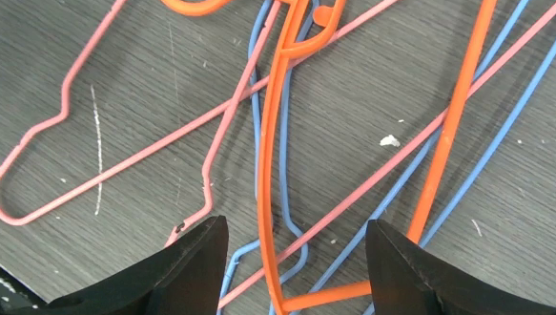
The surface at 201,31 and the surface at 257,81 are 4.6 centimeters apart.
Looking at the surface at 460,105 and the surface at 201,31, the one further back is the surface at 201,31.
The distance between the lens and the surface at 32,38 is 27.3 centimeters.
